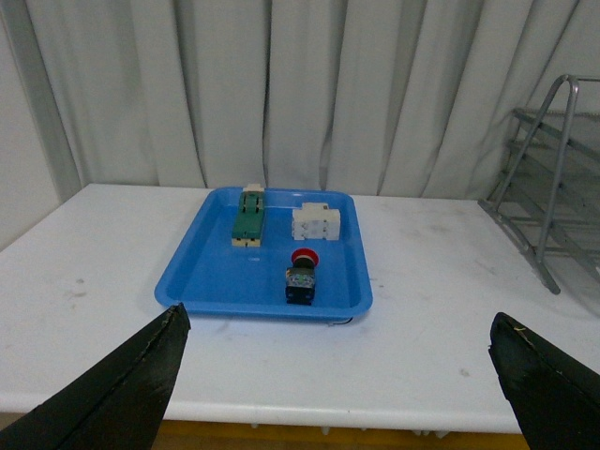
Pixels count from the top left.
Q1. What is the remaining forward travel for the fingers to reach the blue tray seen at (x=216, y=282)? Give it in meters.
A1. The blue tray seen at (x=216, y=282): 0.328 m.

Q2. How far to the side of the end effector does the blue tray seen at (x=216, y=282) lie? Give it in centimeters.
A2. Just about 12.2 cm left.

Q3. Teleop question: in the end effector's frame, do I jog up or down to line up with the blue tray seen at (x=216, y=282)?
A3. Go down.

